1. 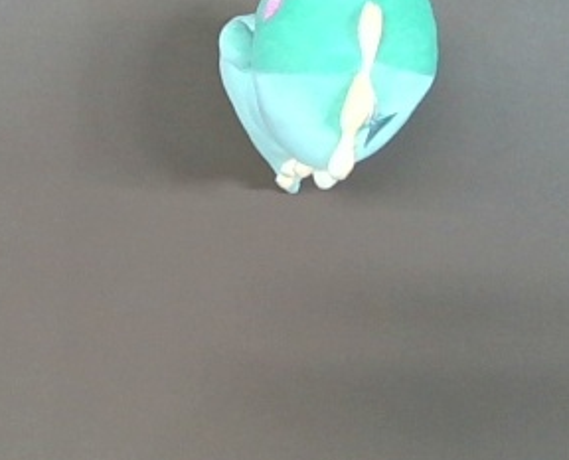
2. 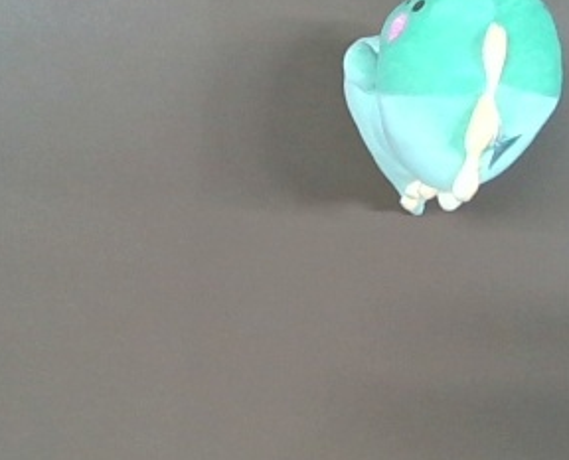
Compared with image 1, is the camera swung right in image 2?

no

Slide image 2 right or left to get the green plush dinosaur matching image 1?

left

